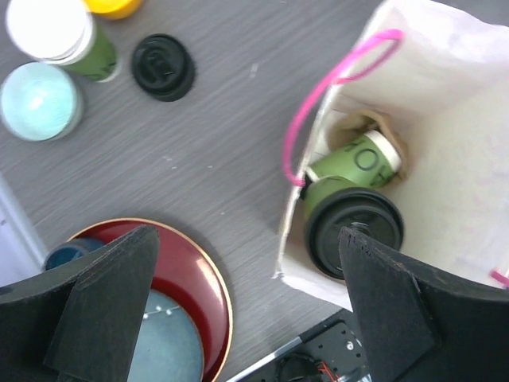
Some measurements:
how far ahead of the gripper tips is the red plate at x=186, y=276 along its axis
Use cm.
Measured along the approach axis, the fingertips are short of the red plate at x=186, y=276 by 12.3 cm.
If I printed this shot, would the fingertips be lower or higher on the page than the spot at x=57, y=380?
In the shot, the fingertips appear higher than the spot at x=57, y=380.
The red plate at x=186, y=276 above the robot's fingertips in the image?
No.
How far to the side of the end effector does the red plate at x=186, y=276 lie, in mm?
In the left-right direction, the red plate at x=186, y=276 is displaced from the claw by 99 mm to the left.
